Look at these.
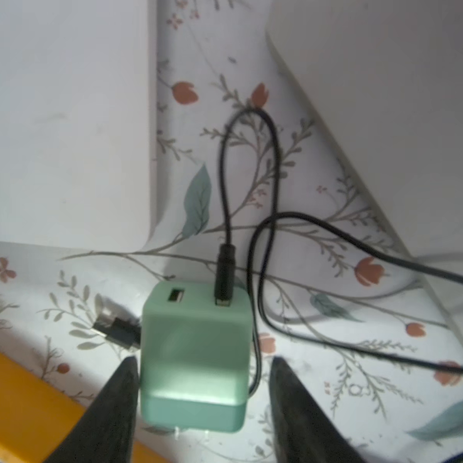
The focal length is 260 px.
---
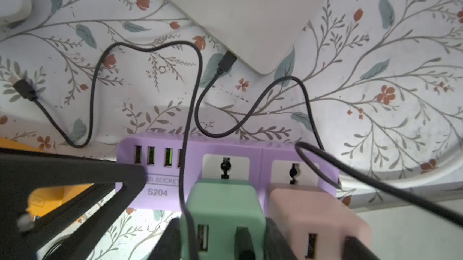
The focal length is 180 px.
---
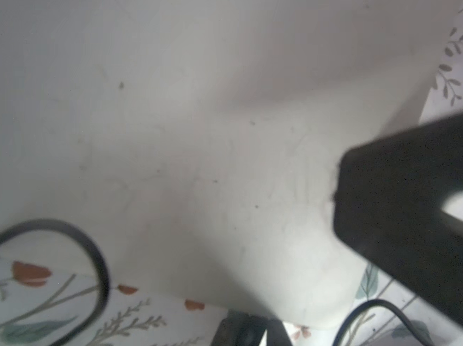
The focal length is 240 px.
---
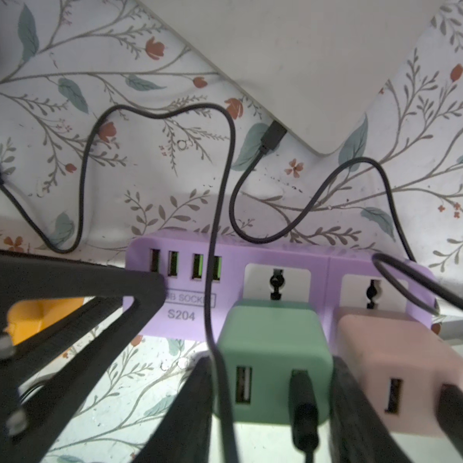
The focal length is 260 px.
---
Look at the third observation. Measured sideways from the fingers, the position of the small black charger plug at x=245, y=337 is 0.004 metres left.
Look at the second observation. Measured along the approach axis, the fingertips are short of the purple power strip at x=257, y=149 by 0.047 metres.
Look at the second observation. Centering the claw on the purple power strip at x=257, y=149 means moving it 0.024 metres right and 0.016 metres up.
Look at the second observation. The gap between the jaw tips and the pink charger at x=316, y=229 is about 0.047 metres.
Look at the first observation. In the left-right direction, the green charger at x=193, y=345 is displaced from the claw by 0.004 metres left.
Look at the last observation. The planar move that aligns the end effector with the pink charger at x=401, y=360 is 0.047 metres right and 0.006 metres up.
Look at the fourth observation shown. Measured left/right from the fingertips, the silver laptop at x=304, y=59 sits 0.018 metres right.
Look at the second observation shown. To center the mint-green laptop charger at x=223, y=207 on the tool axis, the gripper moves 0.000 metres right and 0.013 metres up.
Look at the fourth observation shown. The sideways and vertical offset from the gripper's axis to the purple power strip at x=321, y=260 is 0.025 metres right and 0.014 metres up.
